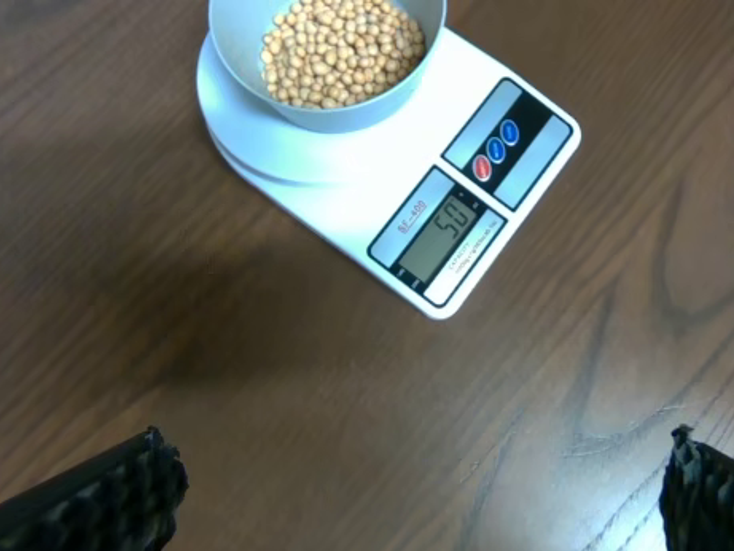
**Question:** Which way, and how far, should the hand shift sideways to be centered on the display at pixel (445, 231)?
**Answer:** For the display at pixel (445, 231): 1.2 centimeters right.

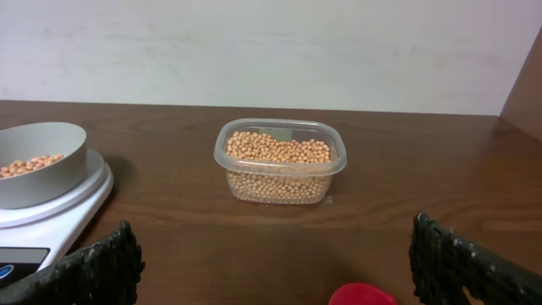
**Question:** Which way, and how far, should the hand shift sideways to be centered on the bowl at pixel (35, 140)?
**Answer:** For the bowl at pixel (35, 140): 28.7 centimeters left.

